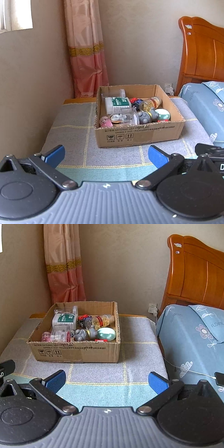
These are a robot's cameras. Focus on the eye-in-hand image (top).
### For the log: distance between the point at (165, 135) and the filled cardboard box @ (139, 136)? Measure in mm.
82

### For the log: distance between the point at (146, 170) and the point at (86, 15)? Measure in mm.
758

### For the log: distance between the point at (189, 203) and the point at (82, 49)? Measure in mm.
790

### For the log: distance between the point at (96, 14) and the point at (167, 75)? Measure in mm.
875

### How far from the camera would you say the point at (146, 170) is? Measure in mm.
290

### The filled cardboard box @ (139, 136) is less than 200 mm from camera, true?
no

